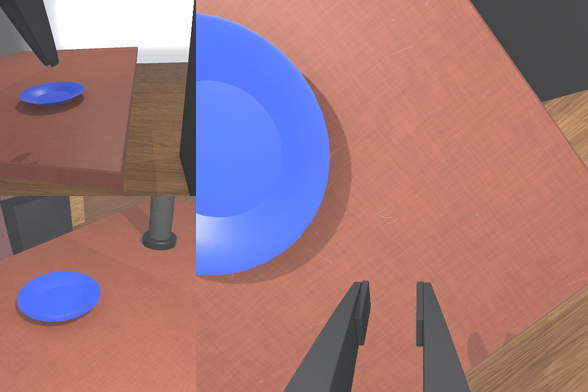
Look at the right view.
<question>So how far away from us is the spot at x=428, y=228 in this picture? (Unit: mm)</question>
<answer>Approximately 235 millimetres.</answer>
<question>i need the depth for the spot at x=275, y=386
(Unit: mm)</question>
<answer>Somewhere near 259 millimetres.</answer>
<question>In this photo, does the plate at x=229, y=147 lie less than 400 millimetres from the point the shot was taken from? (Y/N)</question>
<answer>Y</answer>
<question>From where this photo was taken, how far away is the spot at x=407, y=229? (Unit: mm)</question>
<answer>Close to 236 millimetres.</answer>
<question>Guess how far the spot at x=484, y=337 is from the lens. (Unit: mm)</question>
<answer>Around 247 millimetres.</answer>
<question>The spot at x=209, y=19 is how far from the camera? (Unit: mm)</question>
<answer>199 millimetres from the camera.</answer>
